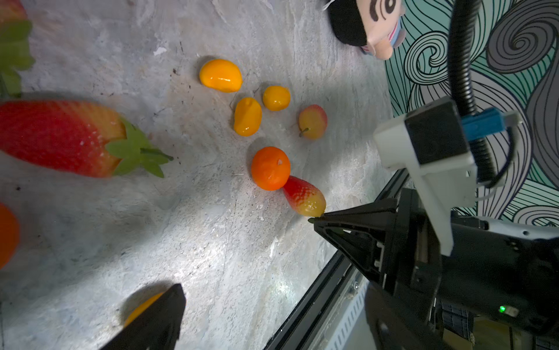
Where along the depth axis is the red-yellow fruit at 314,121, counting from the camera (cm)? 24.4 centimetres
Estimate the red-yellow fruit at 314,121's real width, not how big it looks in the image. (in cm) 3.9 centimetres
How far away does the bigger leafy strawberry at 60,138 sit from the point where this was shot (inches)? 3.9 inches
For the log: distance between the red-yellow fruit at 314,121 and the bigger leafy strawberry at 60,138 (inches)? 8.6 inches
